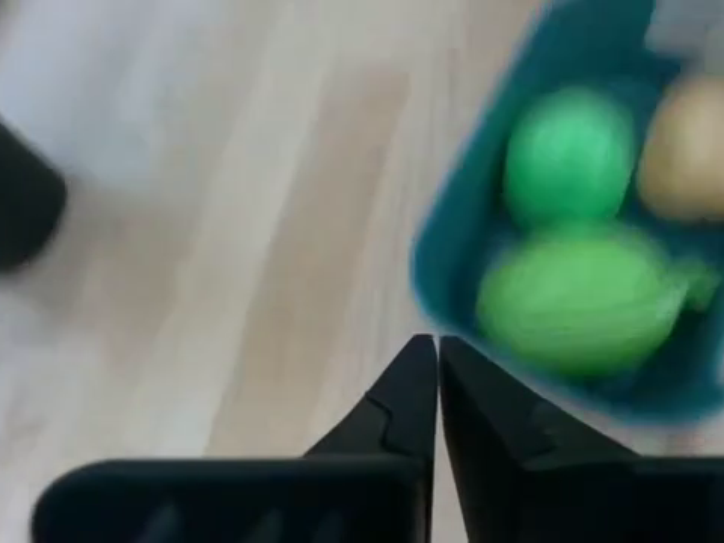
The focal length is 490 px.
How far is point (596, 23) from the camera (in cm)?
18.2
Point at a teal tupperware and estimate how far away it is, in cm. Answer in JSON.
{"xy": [582, 50], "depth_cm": 19.1}
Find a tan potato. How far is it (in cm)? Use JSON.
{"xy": [717, 130], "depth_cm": 16.4}
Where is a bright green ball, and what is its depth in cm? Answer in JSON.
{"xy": [569, 163], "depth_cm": 16.4}
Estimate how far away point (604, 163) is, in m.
0.16
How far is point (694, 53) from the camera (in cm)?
18.0
